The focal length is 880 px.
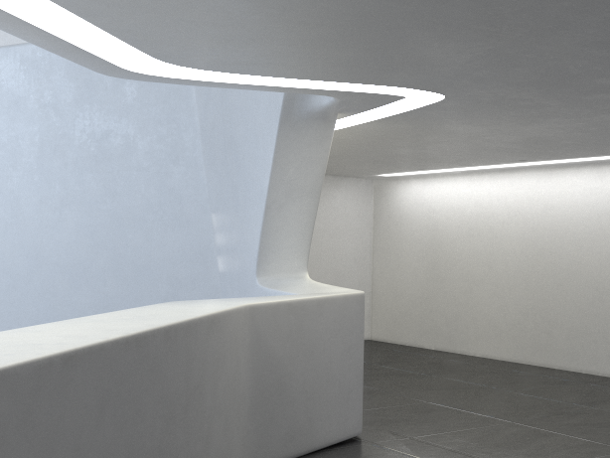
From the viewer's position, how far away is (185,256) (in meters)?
14.6

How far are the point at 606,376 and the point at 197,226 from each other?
301 inches

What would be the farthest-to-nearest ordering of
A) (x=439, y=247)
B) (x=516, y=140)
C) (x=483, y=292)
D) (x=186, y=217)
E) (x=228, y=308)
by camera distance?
(x=439, y=247) > (x=483, y=292) > (x=186, y=217) > (x=516, y=140) > (x=228, y=308)

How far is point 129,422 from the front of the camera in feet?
18.7

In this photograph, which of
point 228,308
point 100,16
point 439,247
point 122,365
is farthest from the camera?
point 439,247

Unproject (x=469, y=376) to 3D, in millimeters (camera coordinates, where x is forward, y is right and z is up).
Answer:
(15241, 2888, -2587)

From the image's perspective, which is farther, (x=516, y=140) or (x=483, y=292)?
(x=483, y=292)

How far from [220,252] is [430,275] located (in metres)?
6.67

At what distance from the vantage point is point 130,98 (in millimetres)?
15244

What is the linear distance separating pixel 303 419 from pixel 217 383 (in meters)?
2.02

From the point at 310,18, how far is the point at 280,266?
645 centimetres

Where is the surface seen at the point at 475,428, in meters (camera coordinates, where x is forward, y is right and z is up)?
(10.80, 2.13, -2.50)

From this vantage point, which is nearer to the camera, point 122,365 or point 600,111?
point 122,365

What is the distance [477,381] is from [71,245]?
7466 millimetres

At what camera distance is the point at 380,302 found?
20.7 m

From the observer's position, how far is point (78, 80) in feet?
52.0

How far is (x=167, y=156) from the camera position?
14815 mm

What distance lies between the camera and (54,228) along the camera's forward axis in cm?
1612

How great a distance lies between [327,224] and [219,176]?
6.93 metres

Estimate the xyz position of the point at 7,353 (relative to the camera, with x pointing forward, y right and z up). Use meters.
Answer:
(4.69, -1.53, -0.64)

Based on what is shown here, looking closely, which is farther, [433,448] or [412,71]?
[433,448]

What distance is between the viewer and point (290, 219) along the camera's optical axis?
1179 cm

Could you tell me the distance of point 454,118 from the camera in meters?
10.9
